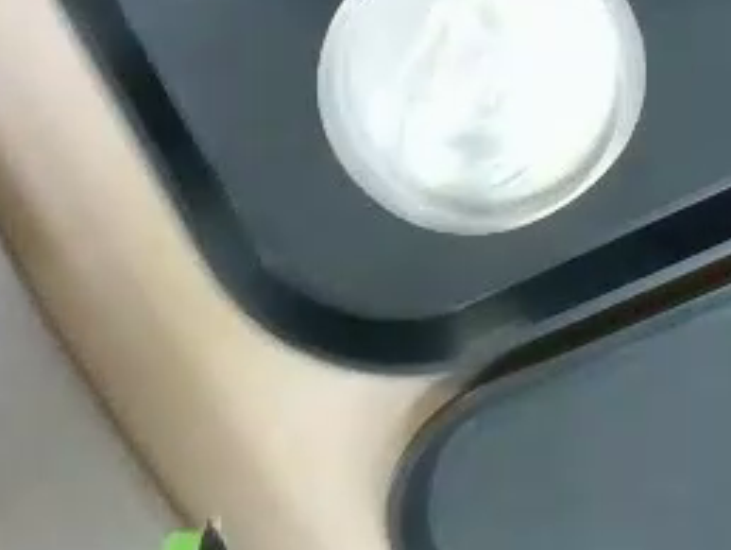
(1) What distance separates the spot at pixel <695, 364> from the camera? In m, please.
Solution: around 0.308 metres
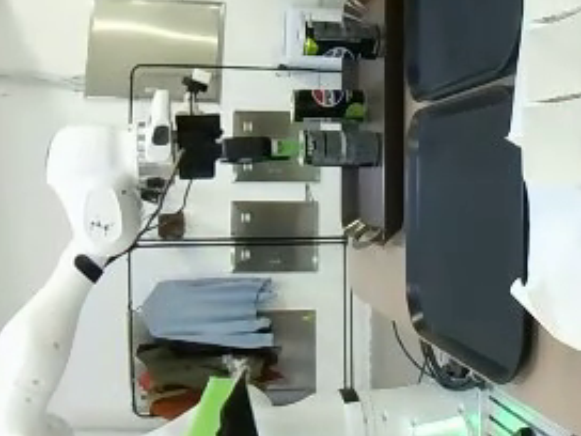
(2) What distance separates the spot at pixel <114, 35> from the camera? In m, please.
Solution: around 4.225 metres
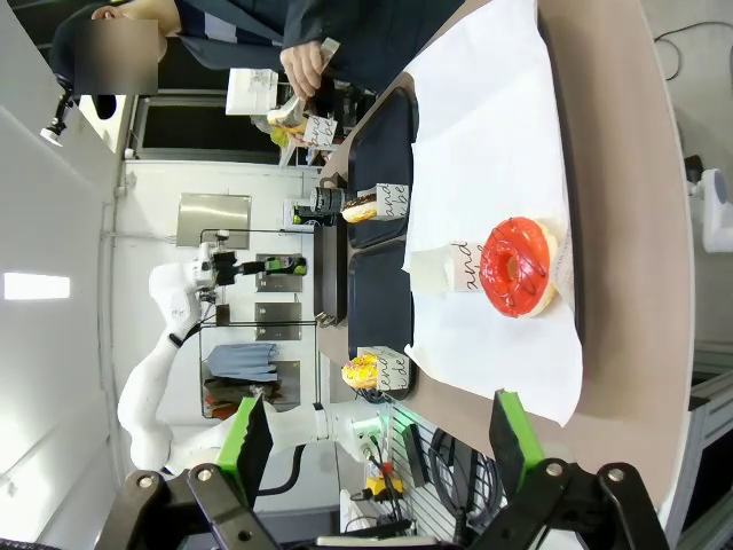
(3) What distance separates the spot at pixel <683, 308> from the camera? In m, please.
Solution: around 0.224 metres
